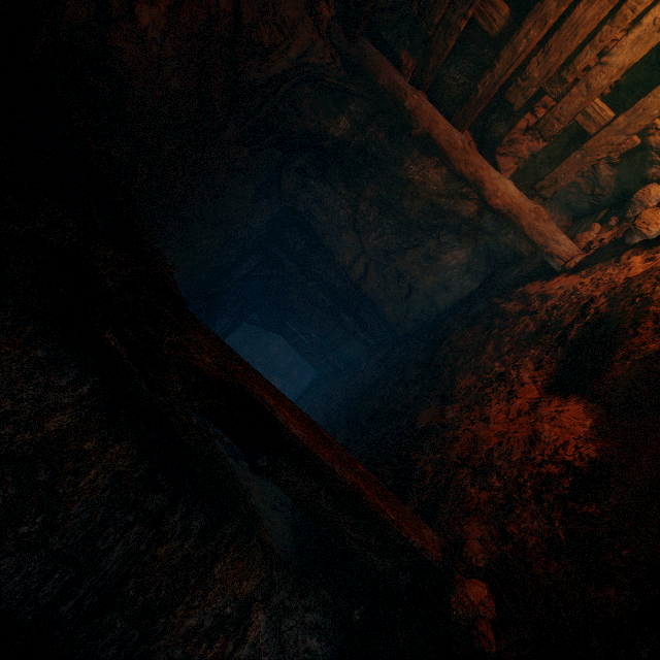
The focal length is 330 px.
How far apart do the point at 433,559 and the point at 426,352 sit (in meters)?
3.93

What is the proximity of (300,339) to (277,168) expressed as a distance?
284 inches

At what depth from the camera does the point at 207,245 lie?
22.0 ft

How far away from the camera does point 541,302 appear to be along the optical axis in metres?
4.16

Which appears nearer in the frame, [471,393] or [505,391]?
[505,391]

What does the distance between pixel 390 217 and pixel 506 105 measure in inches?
103

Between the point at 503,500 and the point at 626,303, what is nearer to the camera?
the point at 503,500

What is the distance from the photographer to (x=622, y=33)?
3.25 meters

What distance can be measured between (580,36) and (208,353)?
4339mm

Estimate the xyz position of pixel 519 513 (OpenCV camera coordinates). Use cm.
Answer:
(125, 120, 217)

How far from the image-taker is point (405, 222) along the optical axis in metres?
6.46

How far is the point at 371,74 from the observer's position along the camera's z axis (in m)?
4.15

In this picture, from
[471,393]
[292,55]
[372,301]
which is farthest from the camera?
[372,301]

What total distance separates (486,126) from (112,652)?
6.12 meters

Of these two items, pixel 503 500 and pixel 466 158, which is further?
pixel 466 158

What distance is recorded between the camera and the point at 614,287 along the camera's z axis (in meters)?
3.22

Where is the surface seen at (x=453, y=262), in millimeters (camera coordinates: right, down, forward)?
(2439, -1337, 6531)

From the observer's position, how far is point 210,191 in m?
5.27

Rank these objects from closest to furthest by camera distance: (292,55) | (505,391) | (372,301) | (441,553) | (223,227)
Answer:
(441,553), (505,391), (292,55), (223,227), (372,301)

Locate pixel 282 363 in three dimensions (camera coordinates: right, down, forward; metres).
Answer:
(-2.50, 1.75, 17.22)

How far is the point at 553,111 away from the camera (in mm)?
3543

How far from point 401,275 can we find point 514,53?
4.27m

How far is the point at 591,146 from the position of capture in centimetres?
353
